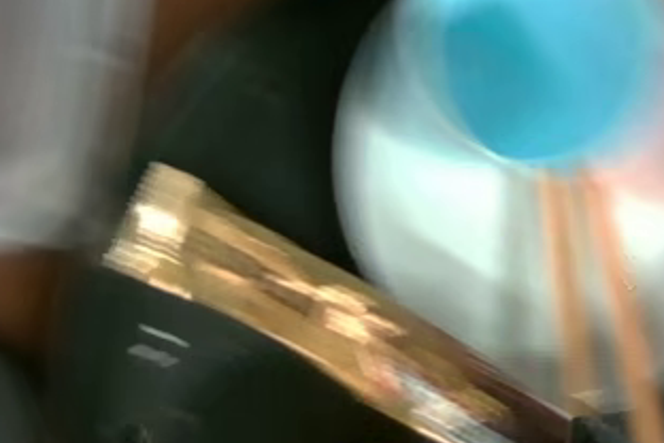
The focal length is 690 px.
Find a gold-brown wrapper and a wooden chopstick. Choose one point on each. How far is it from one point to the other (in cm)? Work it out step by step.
Gold-brown wrapper: at (190, 245), depth ≈ 25.9 cm
Wooden chopstick: at (650, 424), depth ≈ 27.7 cm
Difference in the image plane ≈ 19.4 cm
Depth difference = 27.7 - 25.9 = 1.8 cm
Distance = √(difference in the image plane² + depth difference²) = √(19.4² + 1.8²) = 19.5 cm
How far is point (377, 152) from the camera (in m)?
0.27
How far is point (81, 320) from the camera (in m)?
0.25
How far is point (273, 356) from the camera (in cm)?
27.2
